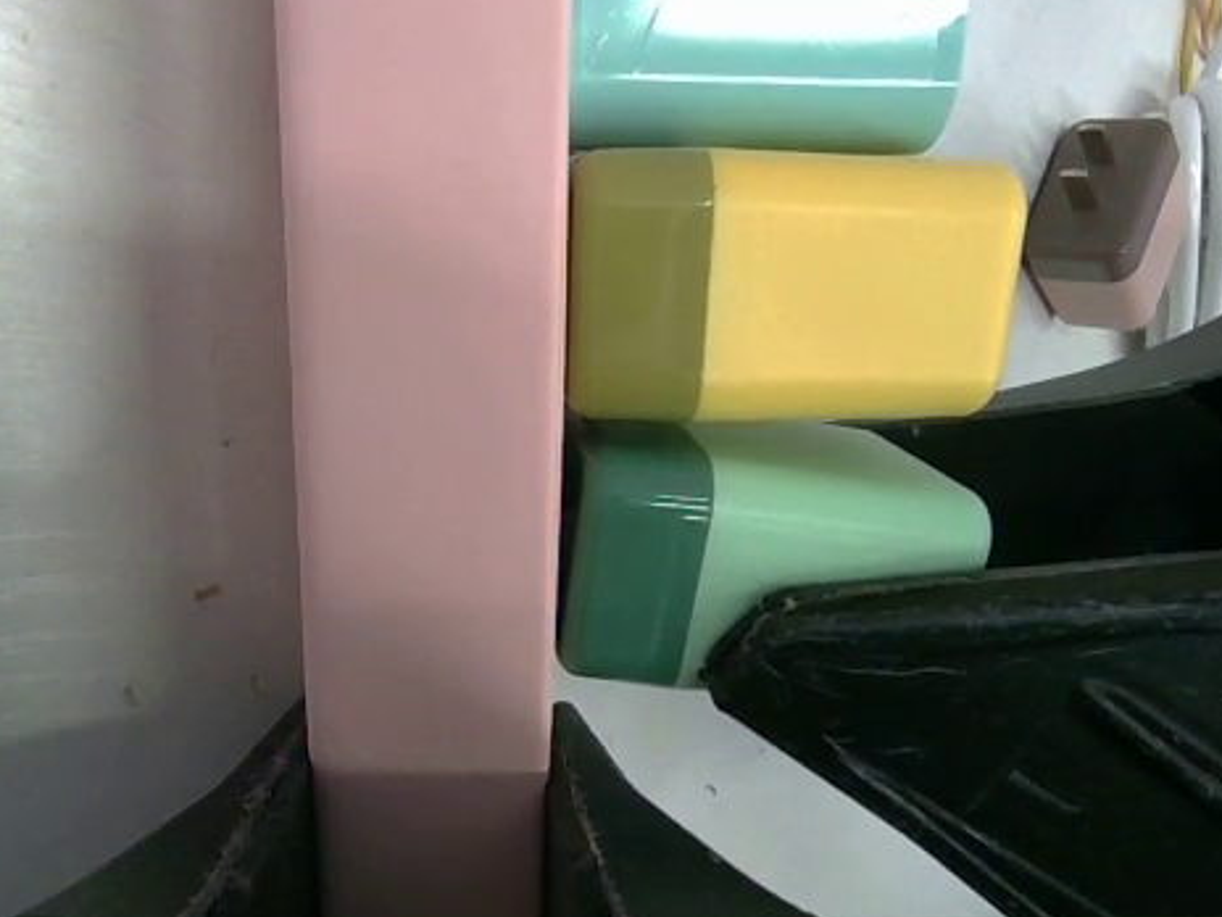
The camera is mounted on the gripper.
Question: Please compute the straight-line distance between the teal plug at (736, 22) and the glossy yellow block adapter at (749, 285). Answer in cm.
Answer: 2.6 centimeters

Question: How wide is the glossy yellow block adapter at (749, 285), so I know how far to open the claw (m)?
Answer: 0.026 meters

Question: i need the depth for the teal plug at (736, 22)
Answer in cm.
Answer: 10.0 centimeters

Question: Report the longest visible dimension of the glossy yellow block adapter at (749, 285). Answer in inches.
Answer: 1.8 inches

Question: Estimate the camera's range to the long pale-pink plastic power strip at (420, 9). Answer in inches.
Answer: 3.6 inches

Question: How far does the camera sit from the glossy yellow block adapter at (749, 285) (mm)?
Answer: 100 millimeters

